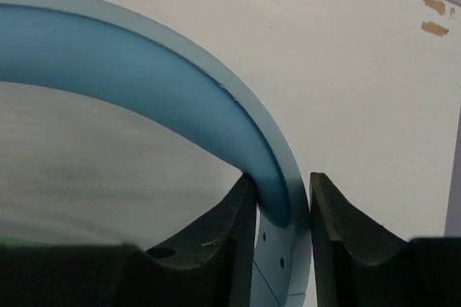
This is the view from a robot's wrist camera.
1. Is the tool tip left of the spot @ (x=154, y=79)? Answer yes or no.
no
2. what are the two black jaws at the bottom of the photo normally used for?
they're used for gripping and picking things up.
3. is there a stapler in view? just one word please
no
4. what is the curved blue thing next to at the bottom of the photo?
it's next to the black gripper fingers, running between them.
